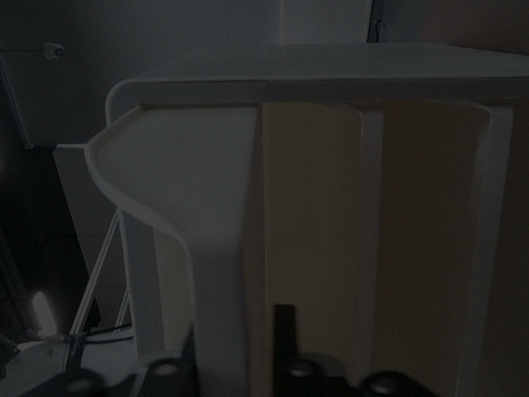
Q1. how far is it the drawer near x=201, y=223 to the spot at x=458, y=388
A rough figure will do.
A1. It comes to 27 centimetres.

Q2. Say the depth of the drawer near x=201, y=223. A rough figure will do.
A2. Depth: 12 centimetres.

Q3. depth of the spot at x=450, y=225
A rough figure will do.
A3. About 32 centimetres from the camera.

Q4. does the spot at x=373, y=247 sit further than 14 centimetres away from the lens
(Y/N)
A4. Y.

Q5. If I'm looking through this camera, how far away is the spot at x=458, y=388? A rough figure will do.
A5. Roughly 32 centimetres from the viewpoint.

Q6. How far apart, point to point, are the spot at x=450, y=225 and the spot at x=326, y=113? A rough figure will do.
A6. Estimated: 11 centimetres.

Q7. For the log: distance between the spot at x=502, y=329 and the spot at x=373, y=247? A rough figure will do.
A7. My estimate is 14 centimetres.

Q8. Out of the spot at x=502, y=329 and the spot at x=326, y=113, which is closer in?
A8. Should be the spot at x=326, y=113.

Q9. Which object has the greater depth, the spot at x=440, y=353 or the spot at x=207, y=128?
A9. The spot at x=440, y=353 sits farther back.

